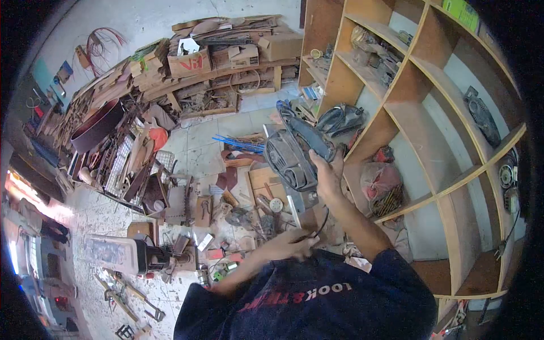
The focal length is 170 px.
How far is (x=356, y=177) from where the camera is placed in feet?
3.030

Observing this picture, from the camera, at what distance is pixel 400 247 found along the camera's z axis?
73.7 centimetres

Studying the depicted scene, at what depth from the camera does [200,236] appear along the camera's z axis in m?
1.414

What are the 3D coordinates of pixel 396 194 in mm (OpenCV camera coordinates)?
(745, 96, 780)

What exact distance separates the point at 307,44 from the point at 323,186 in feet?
3.464

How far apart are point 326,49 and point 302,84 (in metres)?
0.353

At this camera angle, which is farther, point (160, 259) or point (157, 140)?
point (157, 140)

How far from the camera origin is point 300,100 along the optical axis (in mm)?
1389

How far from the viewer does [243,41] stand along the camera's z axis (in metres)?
1.475

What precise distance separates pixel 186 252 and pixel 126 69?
1967mm

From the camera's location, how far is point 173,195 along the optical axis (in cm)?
150.7

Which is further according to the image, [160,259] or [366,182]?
[366,182]

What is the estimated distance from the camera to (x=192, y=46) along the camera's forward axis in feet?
4.049

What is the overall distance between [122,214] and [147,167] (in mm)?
1186

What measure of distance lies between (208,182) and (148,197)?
650 millimetres

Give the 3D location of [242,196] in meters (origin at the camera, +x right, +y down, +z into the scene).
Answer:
(-0.214, 0.171, 1.567)

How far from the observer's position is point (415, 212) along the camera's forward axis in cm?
71.5

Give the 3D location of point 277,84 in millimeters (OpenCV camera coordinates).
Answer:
(141, -1175, 1960)

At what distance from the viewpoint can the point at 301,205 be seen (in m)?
0.443

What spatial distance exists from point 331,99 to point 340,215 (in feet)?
2.864
